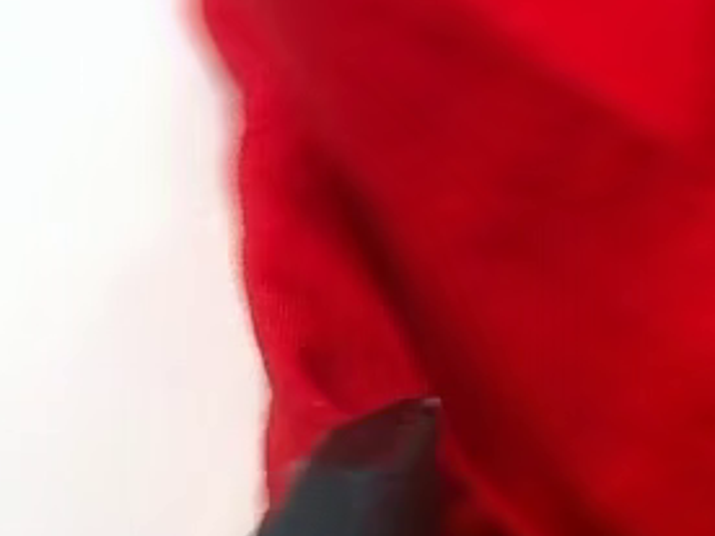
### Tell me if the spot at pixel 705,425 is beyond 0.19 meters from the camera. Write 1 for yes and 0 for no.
0

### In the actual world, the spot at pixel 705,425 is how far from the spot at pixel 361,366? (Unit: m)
around 0.040 meters

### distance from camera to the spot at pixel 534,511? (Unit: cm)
around 9.4 centimeters

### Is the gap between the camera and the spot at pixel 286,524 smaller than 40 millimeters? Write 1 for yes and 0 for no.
0

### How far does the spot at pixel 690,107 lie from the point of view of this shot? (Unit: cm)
around 11.6 centimeters

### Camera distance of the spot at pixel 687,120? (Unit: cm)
around 11.5 centimeters

